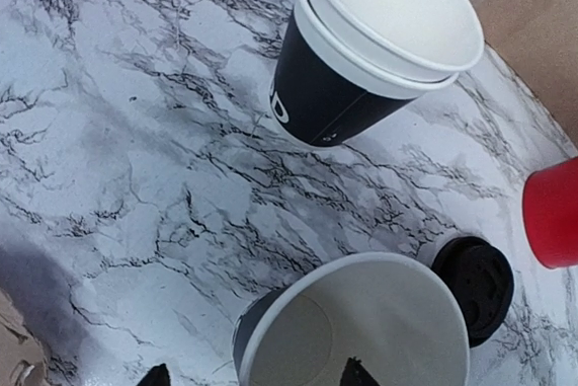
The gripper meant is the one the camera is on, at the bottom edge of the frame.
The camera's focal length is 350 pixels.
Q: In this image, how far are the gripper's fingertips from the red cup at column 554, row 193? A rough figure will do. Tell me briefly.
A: That's about 32 cm.
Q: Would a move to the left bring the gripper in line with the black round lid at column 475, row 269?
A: No.
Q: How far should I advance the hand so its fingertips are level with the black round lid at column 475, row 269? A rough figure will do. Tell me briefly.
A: 12 cm or so.
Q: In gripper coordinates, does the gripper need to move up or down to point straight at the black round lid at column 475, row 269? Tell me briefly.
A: Shift down.
